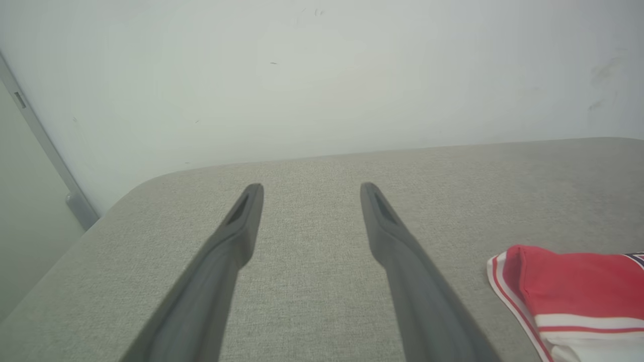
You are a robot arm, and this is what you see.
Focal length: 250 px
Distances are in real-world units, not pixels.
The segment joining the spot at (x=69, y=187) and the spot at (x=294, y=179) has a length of 71.3 centimeters.
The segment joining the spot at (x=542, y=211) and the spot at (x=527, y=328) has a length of 16.8 centimeters.
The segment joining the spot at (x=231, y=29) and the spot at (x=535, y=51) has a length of 69.0 centimeters.
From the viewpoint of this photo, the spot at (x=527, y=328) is 18.8 centimeters away.
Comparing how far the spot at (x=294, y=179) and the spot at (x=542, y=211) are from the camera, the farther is the spot at (x=294, y=179).
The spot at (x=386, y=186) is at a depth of 36.5 centimeters.
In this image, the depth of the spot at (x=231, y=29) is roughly 50.9 centimeters.
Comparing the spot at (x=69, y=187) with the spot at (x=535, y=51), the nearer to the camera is the spot at (x=535, y=51).
